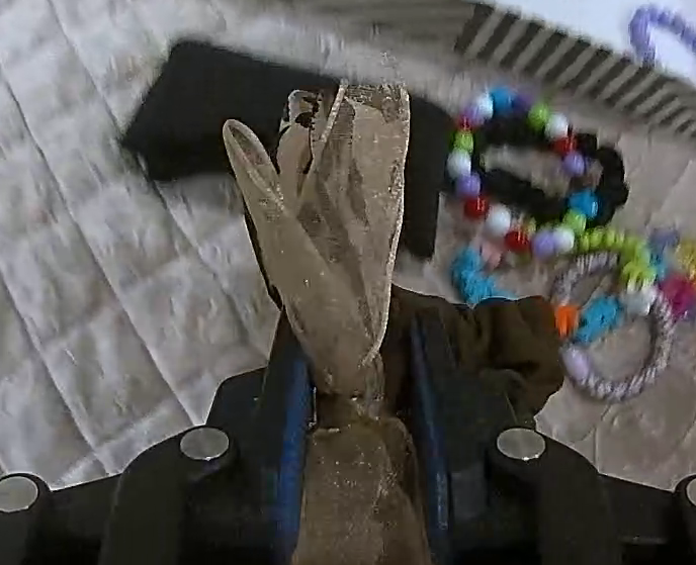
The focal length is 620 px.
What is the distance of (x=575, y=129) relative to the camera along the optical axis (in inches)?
10.14

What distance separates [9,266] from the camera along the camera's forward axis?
0.184 meters

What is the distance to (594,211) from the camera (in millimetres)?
221

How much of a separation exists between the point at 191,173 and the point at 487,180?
106 millimetres

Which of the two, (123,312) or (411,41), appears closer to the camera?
(123,312)

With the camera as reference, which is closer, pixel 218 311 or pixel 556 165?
pixel 218 311

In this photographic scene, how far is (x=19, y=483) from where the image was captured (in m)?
0.071

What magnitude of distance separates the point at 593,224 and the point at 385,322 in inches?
5.75

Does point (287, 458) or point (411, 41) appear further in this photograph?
point (411, 41)

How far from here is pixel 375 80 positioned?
241 millimetres

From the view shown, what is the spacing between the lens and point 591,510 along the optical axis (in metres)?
0.067

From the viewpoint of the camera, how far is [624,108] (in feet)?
0.865

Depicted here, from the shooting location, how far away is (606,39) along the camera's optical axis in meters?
0.279

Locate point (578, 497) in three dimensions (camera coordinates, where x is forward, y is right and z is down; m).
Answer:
(0.070, 0.028, 0.027)

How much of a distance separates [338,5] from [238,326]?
0.138m

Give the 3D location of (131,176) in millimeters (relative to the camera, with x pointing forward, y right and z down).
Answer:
(204, -75, -35)

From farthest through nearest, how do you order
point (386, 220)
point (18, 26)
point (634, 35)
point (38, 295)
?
point (634, 35) → point (18, 26) → point (38, 295) → point (386, 220)

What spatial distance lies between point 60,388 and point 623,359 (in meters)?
0.198

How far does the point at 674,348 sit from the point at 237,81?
0.648ft

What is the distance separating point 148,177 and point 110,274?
3.7 centimetres

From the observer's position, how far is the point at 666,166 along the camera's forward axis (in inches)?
10.37

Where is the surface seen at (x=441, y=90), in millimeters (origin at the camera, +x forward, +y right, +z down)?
(247, 39, -79)

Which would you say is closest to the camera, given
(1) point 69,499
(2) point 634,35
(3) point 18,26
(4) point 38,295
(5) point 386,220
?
(1) point 69,499
